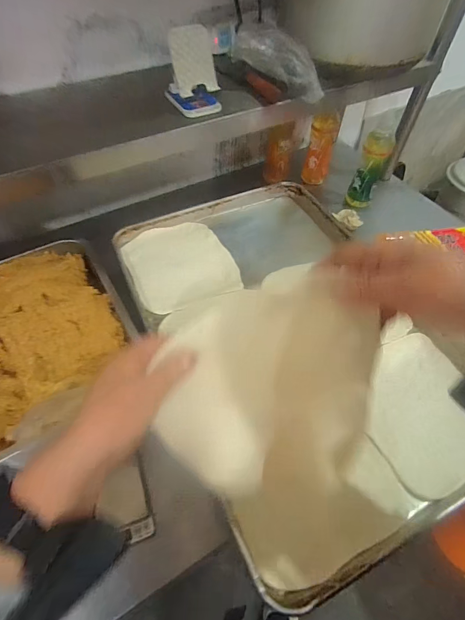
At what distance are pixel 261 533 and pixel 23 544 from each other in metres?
0.25

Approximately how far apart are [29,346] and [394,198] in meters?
1.03

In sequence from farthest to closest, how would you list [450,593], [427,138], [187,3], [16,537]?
[427,138]
[450,593]
[187,3]
[16,537]

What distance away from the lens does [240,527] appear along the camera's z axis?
0.38 m

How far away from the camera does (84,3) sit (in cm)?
63.6

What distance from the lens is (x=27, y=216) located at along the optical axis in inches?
33.64

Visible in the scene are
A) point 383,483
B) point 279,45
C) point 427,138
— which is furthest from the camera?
point 427,138

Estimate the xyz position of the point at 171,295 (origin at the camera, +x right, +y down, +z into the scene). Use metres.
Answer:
(-0.104, -0.024, 0.577)

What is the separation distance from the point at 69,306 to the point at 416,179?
1669 millimetres

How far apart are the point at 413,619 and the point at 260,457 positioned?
3.705 ft

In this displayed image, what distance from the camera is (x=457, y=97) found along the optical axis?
4.501ft

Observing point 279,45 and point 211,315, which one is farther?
point 279,45

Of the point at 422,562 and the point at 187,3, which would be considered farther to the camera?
the point at 422,562

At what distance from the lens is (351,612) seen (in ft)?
3.45

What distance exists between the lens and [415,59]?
27.31 inches

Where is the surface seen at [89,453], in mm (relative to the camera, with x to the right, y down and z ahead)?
(-105, 105, 248)

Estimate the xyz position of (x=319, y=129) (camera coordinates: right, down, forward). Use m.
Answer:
(0.218, -0.455, 0.871)

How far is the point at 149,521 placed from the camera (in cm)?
49.1

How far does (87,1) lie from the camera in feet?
2.09

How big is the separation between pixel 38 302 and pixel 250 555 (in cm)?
44.6

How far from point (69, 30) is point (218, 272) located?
53.8cm

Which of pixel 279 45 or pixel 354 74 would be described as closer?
pixel 279 45

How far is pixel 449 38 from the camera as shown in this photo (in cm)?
72.8
